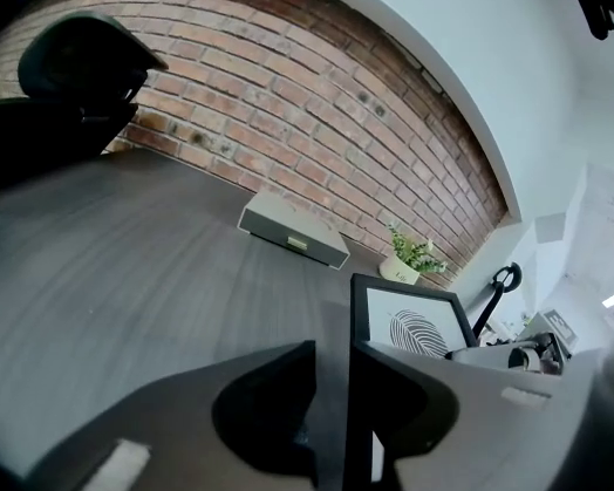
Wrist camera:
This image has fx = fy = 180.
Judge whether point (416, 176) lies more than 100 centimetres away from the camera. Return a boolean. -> False
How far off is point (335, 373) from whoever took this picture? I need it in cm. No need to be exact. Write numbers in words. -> Seventeen centimetres.
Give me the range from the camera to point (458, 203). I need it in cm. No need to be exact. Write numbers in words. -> Sixty-six centimetres.
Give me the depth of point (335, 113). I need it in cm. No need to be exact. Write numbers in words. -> Forty-seven centimetres.
